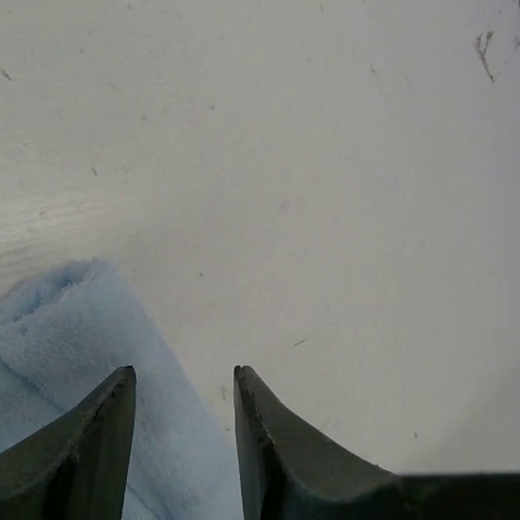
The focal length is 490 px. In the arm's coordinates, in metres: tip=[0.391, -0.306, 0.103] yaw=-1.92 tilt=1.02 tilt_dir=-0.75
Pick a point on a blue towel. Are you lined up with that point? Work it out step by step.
Blue towel: pixel (72, 324)
Going straight down, the gripper lands at: (103, 357)
Offset right in the image ~ -0.012 m
Offset up in the image ~ 0.014 m
Image right, in the arm's axes = (cos(yaw), sin(yaw)) = (cos(-1.92), sin(-1.92)) = (-0.342, -0.940)
Image up, in the arm's axes = (-sin(yaw), cos(yaw)) = (0.940, -0.342)
Move = offset right * image right + offset up * image up = -0.012 * (-0.342, -0.940) + 0.014 * (0.940, -0.342) = (0.017, 0.006) m
New position = tip + move = (0.391, -0.306) + (0.017, 0.006) = (0.408, -0.300) m
Distance to move = sqrt(0.017**2 + 0.006**2) = 0.018 m
Lined up (within 0.02 m)? 0.018 < 0.02, so yes
